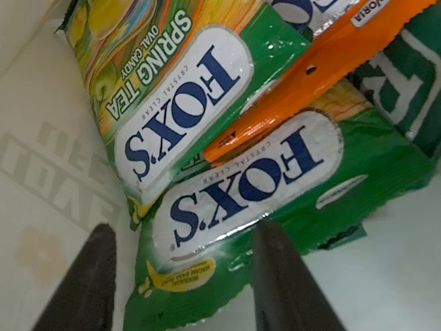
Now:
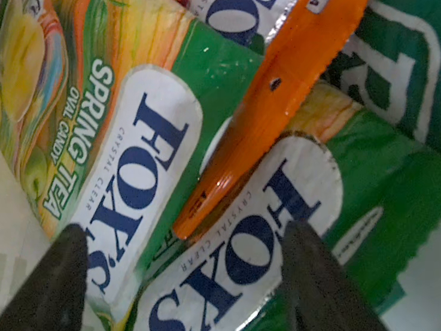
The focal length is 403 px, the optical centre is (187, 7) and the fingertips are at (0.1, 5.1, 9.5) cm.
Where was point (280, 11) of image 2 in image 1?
[330, 17]
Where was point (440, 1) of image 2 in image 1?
out of view
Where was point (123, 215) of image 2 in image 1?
[170, 129]
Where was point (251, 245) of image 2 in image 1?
[261, 177]
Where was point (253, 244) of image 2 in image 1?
[263, 177]
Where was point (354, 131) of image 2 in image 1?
[362, 120]
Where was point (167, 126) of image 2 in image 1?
[223, 74]
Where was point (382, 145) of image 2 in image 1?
[380, 135]
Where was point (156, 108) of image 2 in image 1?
[218, 59]
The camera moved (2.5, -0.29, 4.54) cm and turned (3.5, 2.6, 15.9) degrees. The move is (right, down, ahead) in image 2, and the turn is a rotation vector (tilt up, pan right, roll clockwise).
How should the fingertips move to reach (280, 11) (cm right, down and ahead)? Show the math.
In image 1: (330, 17)
Lens distortion: small
Without the rotation = (330, 17) rotated by (-3.5, -2.6, -15.9) degrees = (311, 4)
Parallax in x = 311 - 280 = 31 px
Pixels from centre = 311 - 187 = 124 px
Depth = (focal length * move right - pixels from centre * move ahead) / parallax = (403 * 2.5 - 124 * 4.54) / 31 = (1007.5 - 562.96) / 31 = 444.54 / 31 = 14.3 cm
Right of the camera = (x - centre x) * depth / focal length = (280 - 187) * 14.3 / 403 = 3.3 cm
Down from the camera = (y - centre y) * depth / focal length = (11 - 7) * 14.3 / 403 = 0.1 cm
Offset = (right, down, depth) - fingertips = (3.3, 0.1, 14.3) - (0.1, 5.1, 9.5) = (3.2, -5.0, 4.8) cm
Between the fingers? no
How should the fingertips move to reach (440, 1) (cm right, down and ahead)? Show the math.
In image 1: out of view, so can't triangulate
Depth ~ 11.9 cm
Right of the camera = (x - centre x) * depth / focal length = (440 - 187) * 11.9 / 403 = 7.5 cm
Down from the camera = (y - centre y) * depth / focal length = (1 - 7) * 11.9 / 403 = -0.2 cm
Offset = (right, down, depth) - fingertips = (7.5, -0.2, 11.9) - (0.1, 5.1, 9.5) = (7.4, -5.3, 2.4) cm
Between the fingers? no
